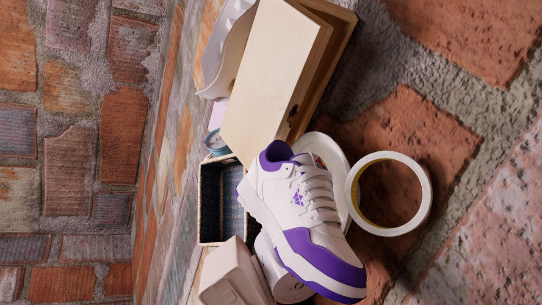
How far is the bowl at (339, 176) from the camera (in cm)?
55.3
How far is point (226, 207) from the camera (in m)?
0.790
